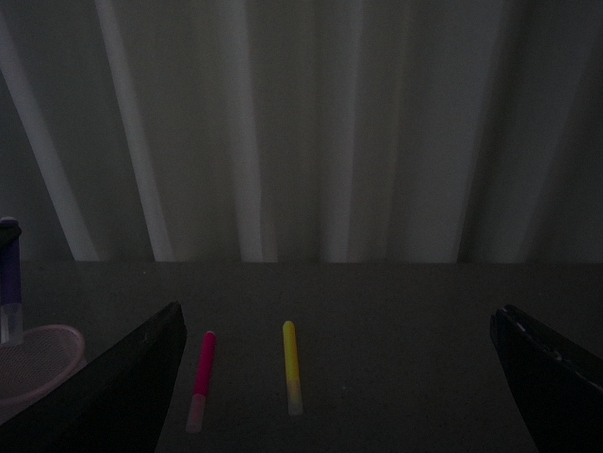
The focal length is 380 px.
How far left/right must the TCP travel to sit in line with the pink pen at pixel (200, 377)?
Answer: 125 mm left, more or less.
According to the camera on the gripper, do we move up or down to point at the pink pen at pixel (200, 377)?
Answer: Move the hand down.
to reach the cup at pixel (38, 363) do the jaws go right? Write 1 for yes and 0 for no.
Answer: 0
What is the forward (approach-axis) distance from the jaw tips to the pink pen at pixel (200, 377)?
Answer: Roughly 210 mm.
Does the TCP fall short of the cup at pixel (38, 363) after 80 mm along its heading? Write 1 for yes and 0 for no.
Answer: 1
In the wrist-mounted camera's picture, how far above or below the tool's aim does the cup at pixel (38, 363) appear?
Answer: About 243 mm down.
